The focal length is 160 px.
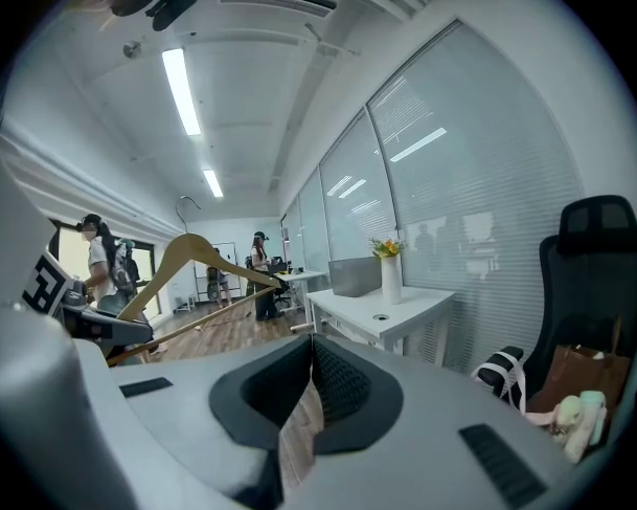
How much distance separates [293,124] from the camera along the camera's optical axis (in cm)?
252.0

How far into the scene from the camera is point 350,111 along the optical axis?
133.3cm

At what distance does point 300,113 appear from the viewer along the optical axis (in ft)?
7.540

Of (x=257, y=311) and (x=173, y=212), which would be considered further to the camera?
(x=173, y=212)

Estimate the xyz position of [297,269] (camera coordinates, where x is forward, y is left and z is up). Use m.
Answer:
(2.536, 0.340, -0.240)

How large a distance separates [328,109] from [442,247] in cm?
219.2

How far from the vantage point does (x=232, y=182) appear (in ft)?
13.223

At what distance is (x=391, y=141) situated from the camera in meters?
1.017

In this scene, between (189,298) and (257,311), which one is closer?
(257,311)

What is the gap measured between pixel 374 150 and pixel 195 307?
524.5 cm

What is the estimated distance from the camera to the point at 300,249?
3349 millimetres

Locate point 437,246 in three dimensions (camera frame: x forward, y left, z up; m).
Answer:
(0.846, -0.738, 0.050)

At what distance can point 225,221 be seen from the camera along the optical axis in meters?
4.456

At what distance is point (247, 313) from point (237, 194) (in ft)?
12.388

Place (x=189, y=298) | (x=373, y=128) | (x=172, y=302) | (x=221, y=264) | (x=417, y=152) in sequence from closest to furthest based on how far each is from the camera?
(x=221, y=264) < (x=417, y=152) < (x=373, y=128) < (x=172, y=302) < (x=189, y=298)

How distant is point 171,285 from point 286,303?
322.1 centimetres

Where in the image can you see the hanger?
(189, 245)

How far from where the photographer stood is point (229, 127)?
2172 millimetres
